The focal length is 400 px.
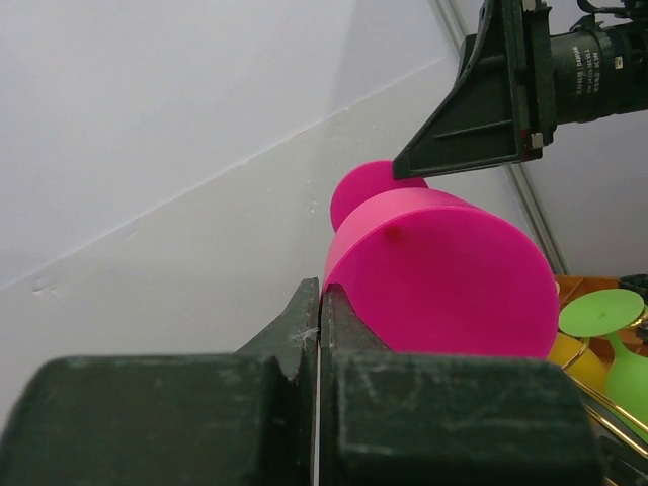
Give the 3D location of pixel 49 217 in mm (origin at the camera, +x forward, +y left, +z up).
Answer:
(515, 361, 36)

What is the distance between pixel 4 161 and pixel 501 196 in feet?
2.836

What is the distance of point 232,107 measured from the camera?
2.019ft

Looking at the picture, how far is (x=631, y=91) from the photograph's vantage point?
24.1 centimetres

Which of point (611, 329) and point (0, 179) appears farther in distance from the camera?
point (0, 179)

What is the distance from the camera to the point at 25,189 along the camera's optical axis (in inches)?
19.89

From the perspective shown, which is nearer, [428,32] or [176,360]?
[176,360]

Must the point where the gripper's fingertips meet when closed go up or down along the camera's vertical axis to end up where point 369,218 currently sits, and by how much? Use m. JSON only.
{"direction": "up", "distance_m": 0.027}

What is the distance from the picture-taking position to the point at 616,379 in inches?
15.41

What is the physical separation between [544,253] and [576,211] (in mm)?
132

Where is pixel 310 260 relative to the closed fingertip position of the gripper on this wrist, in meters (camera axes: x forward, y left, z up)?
(0.516, 0.021, -0.010)

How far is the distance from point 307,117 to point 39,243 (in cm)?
43.1

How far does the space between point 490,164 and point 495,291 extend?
12.8 cm

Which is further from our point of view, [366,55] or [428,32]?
[428,32]

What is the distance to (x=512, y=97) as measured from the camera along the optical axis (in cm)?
23.5

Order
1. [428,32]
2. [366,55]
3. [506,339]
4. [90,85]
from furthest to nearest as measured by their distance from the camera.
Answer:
[428,32] > [366,55] > [90,85] > [506,339]

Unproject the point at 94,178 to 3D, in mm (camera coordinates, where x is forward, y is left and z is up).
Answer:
(538, 314, 90)

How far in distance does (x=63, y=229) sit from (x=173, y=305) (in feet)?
0.577

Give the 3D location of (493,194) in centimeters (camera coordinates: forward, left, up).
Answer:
(84.2, -36.1, 10.7)

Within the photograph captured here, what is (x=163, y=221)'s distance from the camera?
573 mm

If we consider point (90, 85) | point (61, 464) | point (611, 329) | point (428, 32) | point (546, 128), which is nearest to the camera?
point (61, 464)

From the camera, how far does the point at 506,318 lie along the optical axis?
0.147 m

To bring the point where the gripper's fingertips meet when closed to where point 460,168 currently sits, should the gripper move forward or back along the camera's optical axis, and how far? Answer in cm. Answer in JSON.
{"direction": "forward", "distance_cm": 10.5}

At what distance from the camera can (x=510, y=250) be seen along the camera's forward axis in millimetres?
137

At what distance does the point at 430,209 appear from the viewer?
0.448 feet

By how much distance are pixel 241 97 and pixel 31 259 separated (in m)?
0.370

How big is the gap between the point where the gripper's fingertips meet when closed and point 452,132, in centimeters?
16.0
